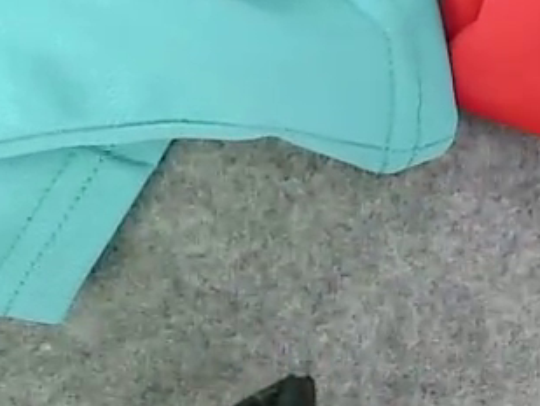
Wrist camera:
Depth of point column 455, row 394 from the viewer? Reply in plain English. The estimated depth of point column 455, row 394 from the camera is 20.9 centimetres.
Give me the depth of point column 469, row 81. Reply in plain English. From where the picture was taken, point column 469, row 81 is about 17.7 centimetres away.
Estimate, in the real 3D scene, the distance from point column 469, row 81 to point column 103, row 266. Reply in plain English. distance from point column 469, row 81 to point column 103, row 266 is roughly 10.0 centimetres
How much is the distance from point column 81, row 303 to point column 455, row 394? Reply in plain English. The distance of point column 81, row 303 from point column 455, row 394 is about 10.2 centimetres.
